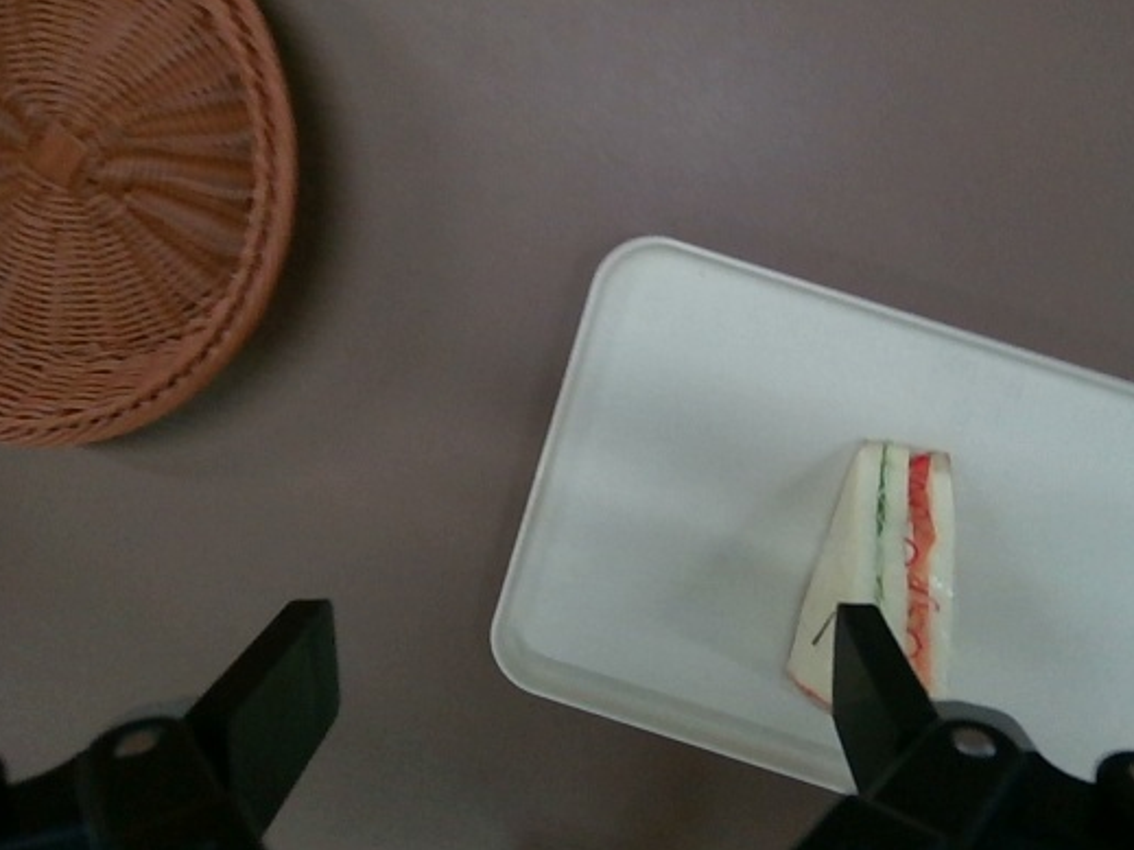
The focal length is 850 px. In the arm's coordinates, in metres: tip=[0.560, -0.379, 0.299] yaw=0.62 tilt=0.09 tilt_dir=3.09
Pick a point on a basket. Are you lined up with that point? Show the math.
Basket: pixel (121, 127)
Where the gripper would land: (670, 380)
Offset right in the image ≈ -0.285 m
Offset up in the image ≈ 0.137 m
Image right, in the arm's axes = (cos(yaw), sin(yaw)) = (cos(0.62), sin(0.62)) = (0.814, 0.581)
Image up, in the arm's axes = (-sin(yaw), cos(yaw)) = (-0.581, 0.814)
Move = offset right × image right + offset up × image up = -0.285 × (0.814, 0.581) + 0.137 × (-0.581, 0.814) = (-0.312, -0.054) m
Target = tip + move = (0.560, -0.379) + (-0.312, -0.054) = (0.248, -0.433) m
Distance to move = √((-0.312)² + (-0.054)²) = 0.317 m
Lined up (within 0.02 m)? 0.317 ≥ 0.02, so no
